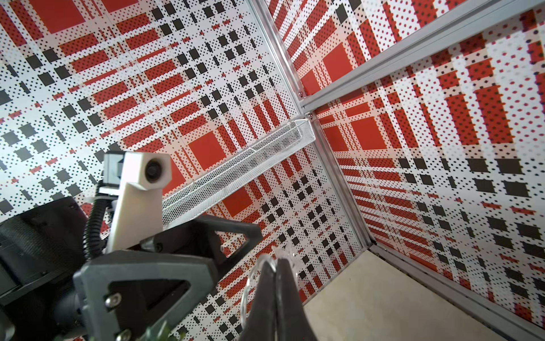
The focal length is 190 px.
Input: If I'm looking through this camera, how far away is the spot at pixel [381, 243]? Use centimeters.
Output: ~60.7cm.
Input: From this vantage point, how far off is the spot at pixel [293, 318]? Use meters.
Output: ~0.063m.
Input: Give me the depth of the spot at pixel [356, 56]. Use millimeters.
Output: ~339mm.
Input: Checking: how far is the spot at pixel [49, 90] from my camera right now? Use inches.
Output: ~15.5in.
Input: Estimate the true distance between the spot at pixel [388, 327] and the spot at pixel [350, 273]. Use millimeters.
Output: ~159mm.
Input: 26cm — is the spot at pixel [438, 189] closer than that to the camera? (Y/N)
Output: N.
